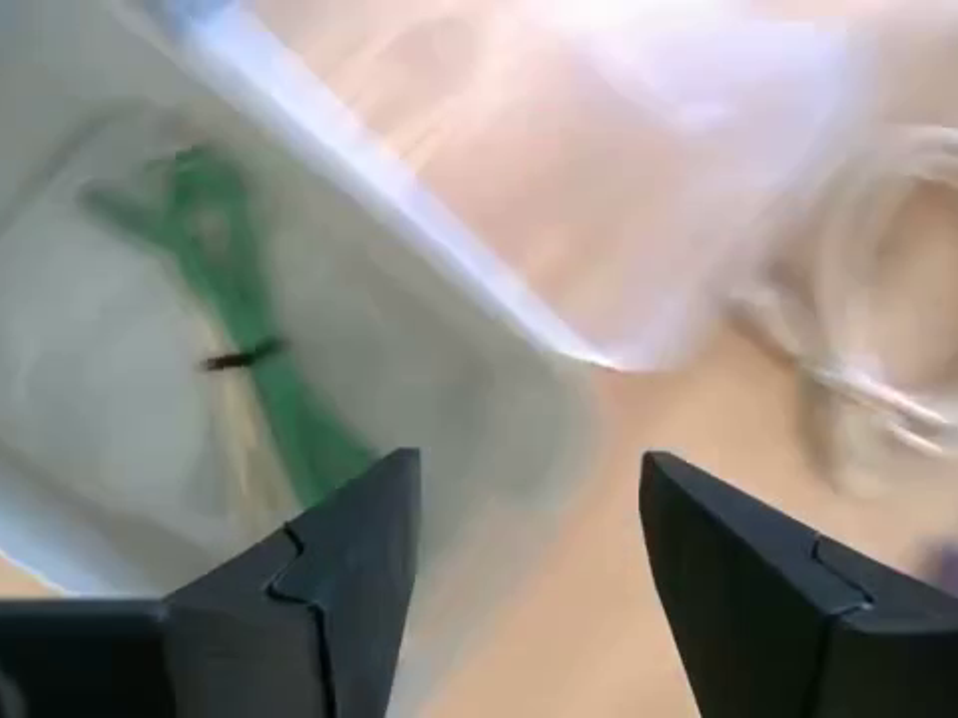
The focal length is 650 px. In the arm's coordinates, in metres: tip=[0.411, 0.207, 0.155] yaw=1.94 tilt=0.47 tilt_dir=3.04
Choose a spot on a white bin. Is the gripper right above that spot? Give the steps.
White bin: at (70, 60)
Spot straight below the gripper: (409, 439)
Error right in the image ≈ -0.124 m
Error up in the image ≈ 0.135 m
Image right, in the arm's axes = (cos(yaw), sin(yaw)) = (cos(1.94), sin(1.94)) = (-0.361, 0.933)
Image up, in the arm's axes = (-sin(yaw), cos(yaw)) = (-0.933, -0.361)
Move = error right · image right + error up · image up = -0.124 · (-0.361, 0.933) + 0.135 · (-0.933, -0.361) = (-0.081, -0.164) m
Target = tip + move = (0.411, 0.207) + (-0.081, -0.164) = (0.330, 0.043) m
Distance to move = √((-0.081)² + (-0.164)²) = 0.183 m
Lined up (within 0.02 m)? 0.183 ≥ 0.02, so no
